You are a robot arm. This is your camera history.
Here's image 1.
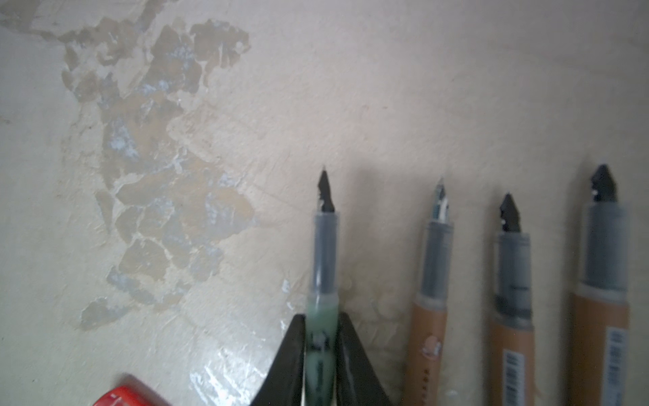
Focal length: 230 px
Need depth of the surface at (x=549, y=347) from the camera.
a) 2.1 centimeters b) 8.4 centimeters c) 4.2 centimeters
b
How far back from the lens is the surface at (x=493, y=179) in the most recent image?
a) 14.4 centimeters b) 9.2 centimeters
b
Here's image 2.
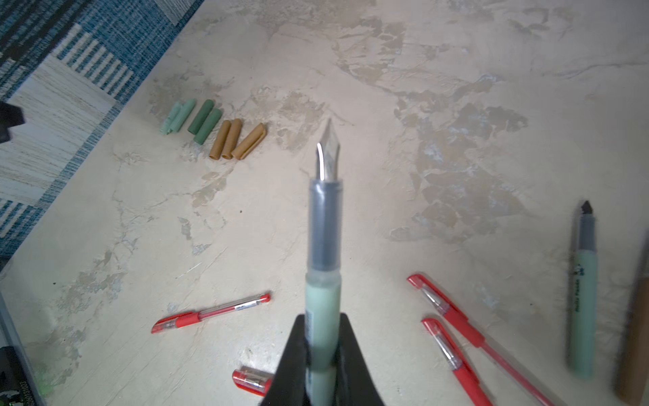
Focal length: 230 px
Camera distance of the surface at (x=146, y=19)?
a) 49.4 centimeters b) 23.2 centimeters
a
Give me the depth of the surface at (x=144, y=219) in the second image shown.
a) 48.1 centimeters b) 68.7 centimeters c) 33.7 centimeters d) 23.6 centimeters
c
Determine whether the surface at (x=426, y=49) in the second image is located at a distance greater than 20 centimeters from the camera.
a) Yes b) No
a
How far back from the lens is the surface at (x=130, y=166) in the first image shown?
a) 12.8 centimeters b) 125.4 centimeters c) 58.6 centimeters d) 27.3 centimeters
a
